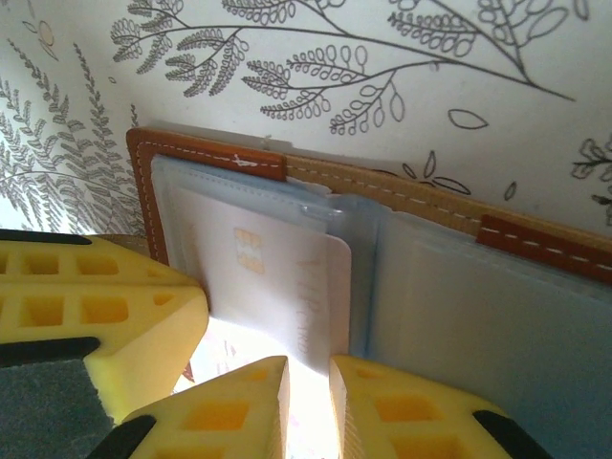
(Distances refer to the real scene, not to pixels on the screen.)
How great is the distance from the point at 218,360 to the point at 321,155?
83mm

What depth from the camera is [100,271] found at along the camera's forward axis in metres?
0.106

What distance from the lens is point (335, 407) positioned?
8.9cm

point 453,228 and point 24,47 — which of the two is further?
point 24,47

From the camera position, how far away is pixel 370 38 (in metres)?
0.067

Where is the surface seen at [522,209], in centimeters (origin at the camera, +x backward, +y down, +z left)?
(-6.4, -0.3, -3.7)

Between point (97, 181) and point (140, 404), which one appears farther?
point (97, 181)

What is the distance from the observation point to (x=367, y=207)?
7.5 cm

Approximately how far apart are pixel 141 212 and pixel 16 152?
0.294 feet

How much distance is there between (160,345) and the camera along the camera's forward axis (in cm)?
9.1

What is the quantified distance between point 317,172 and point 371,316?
3.3 centimetres

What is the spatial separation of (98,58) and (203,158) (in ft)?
0.168

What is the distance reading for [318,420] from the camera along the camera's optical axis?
0.105m

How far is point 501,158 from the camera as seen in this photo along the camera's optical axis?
0.063m

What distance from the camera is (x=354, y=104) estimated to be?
7.3 centimetres

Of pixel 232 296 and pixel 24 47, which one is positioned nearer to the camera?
pixel 232 296

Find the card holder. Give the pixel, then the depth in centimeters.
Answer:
(209,152), 9.4 centimeters

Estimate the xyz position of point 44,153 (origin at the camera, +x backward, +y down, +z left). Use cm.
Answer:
(-15.5, -3.2, 11.1)
